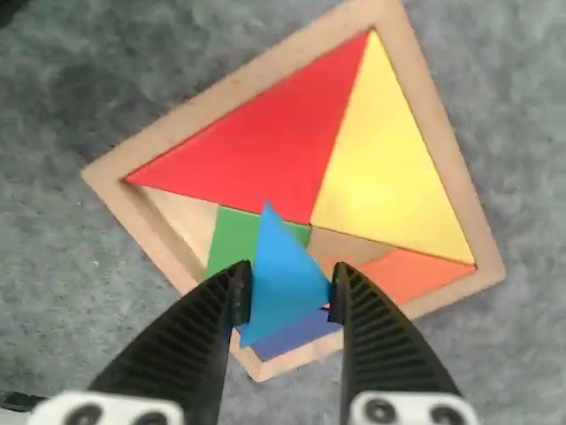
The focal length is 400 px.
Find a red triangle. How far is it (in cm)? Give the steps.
Location: (266, 152)
Edges: (244, 104), (311, 212)
Span in pixels = √((311 − 244)² + (212 − 104)²) = 127 px
Actual span ≈ 4.6 cm
Depth = focal length × actual span ÷ span in pixels = 400 × 4.6 ÷ 127 = 14.5 cm
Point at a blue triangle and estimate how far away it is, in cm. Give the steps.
Location: (292, 287)
Edges: (253, 275), (328, 289)
Span in pixels = √((328 − 253)² + (289 − 275)²) = 76 px
Actual span ≈ 2.3 cm
Depth = focal length × actual span ÷ span in pixels = 400 × 2.3 ÷ 76 = 12.1 cm
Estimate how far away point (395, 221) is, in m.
0.152
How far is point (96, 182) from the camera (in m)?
0.147
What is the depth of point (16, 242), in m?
0.166
